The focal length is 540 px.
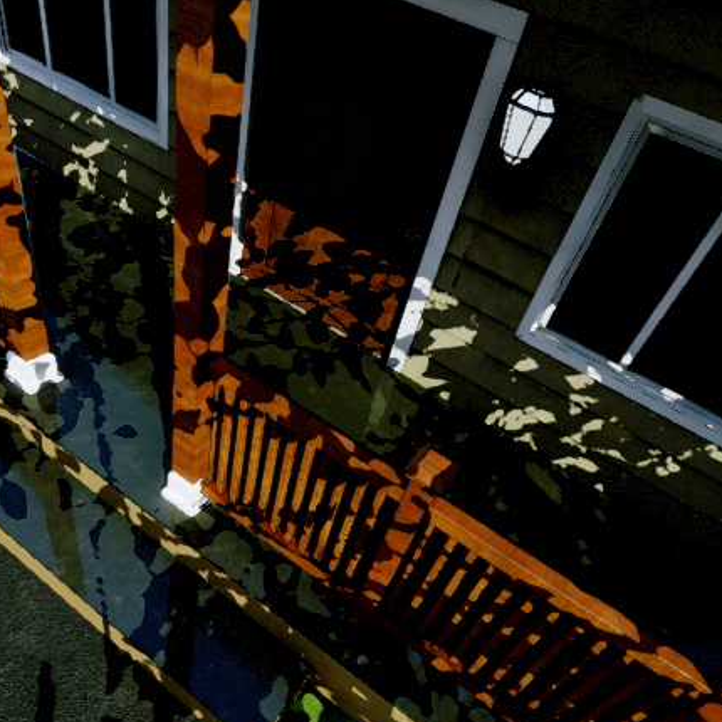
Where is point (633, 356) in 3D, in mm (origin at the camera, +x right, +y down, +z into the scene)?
(1573, -15, 3026)

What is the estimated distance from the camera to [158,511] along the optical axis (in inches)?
103

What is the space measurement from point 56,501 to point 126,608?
724mm

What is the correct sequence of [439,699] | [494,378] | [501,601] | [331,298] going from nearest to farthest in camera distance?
1. [501,601]
2. [439,699]
3. [494,378]
4. [331,298]

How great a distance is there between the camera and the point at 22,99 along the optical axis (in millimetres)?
5041

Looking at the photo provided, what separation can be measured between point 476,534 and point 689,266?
6.30ft

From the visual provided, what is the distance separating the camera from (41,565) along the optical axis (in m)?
2.52

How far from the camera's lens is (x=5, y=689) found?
2258 millimetres

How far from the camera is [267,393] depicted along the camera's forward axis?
6.79ft

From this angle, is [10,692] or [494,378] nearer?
[10,692]

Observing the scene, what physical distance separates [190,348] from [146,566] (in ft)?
3.99

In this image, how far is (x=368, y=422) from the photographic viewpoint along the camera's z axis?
346 cm

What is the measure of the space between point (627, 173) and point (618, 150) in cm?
13

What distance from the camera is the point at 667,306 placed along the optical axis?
2828mm

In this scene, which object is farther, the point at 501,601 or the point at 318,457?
the point at 318,457

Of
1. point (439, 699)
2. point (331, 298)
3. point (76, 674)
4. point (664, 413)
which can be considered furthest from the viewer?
point (331, 298)

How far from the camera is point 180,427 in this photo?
7.83 ft

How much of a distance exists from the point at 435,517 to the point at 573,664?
704mm

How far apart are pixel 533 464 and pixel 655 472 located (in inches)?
28.9

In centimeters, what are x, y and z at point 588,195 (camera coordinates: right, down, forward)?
(119, -85, 280)

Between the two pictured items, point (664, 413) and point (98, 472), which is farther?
point (664, 413)

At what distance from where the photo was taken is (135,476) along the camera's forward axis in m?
2.75

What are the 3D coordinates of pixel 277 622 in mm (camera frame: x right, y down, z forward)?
(-373, 1192, 2379)
